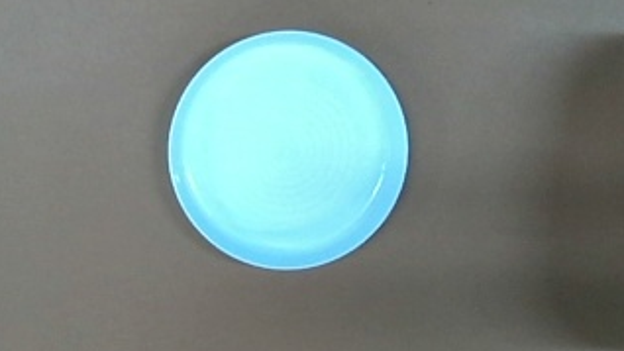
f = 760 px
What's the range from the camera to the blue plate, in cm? 60.1 cm
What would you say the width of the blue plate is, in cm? 18.5 cm
